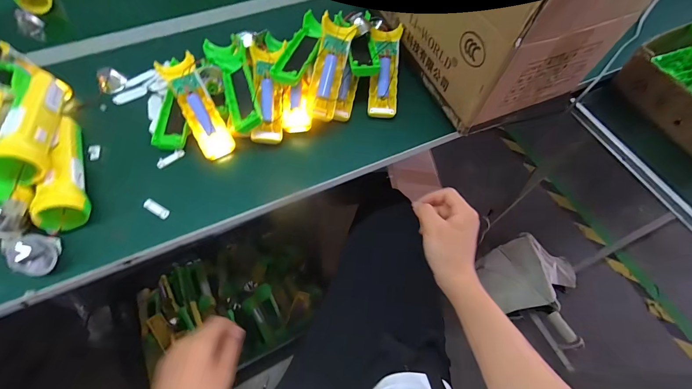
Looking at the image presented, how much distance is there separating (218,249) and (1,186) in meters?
0.810

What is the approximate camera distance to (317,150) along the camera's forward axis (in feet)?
1.632

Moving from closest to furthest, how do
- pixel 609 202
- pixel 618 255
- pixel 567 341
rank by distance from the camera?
pixel 567 341
pixel 618 255
pixel 609 202

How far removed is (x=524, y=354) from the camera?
316 mm

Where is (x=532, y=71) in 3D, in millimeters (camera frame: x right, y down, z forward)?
(229, -151, 387)

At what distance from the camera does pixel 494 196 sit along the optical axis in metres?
1.430

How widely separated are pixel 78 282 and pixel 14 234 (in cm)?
9.1

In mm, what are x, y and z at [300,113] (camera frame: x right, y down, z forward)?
(-66, -118, 460)

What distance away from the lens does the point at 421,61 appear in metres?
0.496

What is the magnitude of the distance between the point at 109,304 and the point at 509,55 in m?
1.277

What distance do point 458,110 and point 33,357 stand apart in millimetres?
1448

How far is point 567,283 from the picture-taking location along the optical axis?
39.92 inches

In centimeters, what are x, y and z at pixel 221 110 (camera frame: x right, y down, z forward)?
(-18.3, -12.4, 46.3)

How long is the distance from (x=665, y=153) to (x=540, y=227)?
885 millimetres

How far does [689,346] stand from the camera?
1.090 m

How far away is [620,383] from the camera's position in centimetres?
114.3

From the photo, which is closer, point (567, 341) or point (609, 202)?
point (567, 341)

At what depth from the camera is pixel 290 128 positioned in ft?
1.502

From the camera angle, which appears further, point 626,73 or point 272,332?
point 272,332

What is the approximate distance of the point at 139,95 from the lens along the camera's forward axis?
0.499 meters

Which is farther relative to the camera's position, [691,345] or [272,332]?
[691,345]

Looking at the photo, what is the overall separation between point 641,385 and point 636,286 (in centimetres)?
33.0

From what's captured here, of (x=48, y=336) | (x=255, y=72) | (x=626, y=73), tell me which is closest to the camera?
(x=255, y=72)
